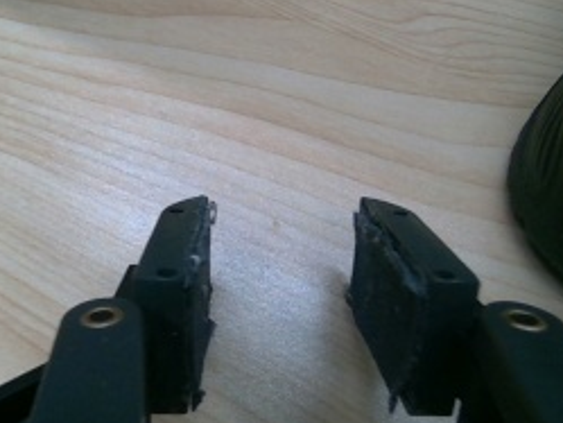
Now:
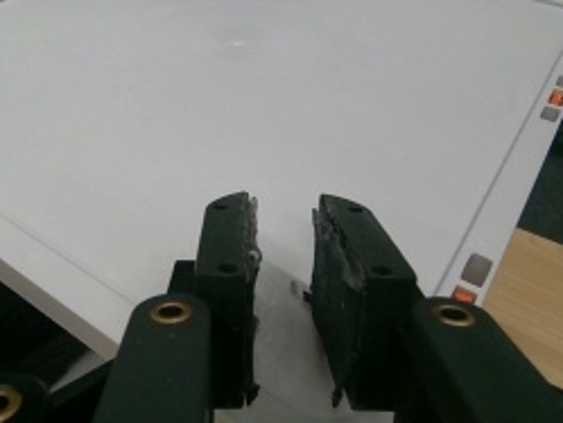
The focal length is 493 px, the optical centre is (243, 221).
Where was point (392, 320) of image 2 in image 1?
on the gripper
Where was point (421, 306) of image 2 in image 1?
on the gripper
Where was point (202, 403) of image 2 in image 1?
on the gripper
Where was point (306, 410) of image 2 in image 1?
moved
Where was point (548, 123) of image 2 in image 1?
out of view
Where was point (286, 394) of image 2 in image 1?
moved
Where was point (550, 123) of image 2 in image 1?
out of view
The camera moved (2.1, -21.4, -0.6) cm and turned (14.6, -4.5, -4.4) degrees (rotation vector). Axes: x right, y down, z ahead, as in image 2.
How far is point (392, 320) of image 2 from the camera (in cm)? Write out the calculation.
In image 1: it moves with the camera, so can't triangulate
Depth by eye ≈ 7.4 cm
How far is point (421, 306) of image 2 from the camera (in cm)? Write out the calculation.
In image 1: it moves with the camera, so can't triangulate
Depth by eye ≈ 7.2 cm
